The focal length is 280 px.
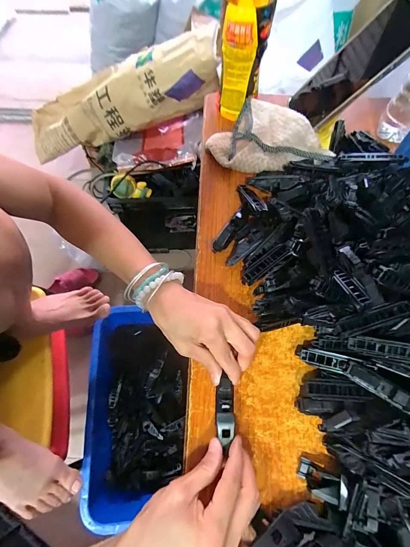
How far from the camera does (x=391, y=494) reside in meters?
0.236

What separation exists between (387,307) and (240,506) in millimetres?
228

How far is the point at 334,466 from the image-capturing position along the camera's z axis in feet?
0.896

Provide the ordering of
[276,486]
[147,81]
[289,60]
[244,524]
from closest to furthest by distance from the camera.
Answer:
[244,524]
[276,486]
[147,81]
[289,60]

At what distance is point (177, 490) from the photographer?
230 millimetres

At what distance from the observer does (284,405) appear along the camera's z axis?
0.296 metres

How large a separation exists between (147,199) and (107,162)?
6.94 inches

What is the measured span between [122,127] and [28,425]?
735 mm

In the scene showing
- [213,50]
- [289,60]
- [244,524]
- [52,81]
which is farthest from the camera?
[52,81]

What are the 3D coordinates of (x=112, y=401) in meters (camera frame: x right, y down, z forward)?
(-0.214, 0.294, 0.635)

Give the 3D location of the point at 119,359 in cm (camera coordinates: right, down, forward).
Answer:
(-21.0, 21.1, 67.7)

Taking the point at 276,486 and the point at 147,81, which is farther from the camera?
the point at 147,81

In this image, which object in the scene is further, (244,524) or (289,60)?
(289,60)

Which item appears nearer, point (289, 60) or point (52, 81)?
point (289, 60)

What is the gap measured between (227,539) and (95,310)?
441mm

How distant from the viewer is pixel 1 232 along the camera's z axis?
24.1 cm

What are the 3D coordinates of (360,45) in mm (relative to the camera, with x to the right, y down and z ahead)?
(352, -516, 623)

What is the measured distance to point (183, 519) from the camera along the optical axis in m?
0.212

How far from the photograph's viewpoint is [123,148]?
0.836m

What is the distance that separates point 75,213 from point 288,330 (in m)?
0.292

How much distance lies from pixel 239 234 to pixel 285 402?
0.208 metres

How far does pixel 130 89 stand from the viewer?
690 millimetres

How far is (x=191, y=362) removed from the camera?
310 millimetres
